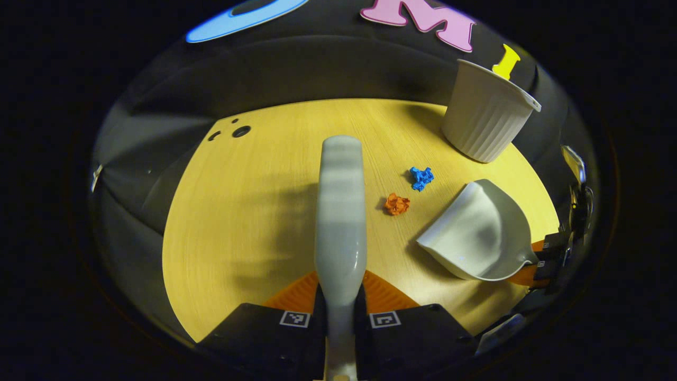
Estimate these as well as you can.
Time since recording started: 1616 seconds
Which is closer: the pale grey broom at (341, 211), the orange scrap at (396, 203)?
I'd say the pale grey broom.

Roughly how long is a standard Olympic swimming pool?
An Olympic swimming pool is 50 metres long.

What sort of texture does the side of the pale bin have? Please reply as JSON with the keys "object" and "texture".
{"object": "bin", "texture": "vertical ridges"}

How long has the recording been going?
It has been going for 1616 seconds.

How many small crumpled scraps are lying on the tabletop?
Two scraps

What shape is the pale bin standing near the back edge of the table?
It is a round tub that is wider at the top than at the bottom.

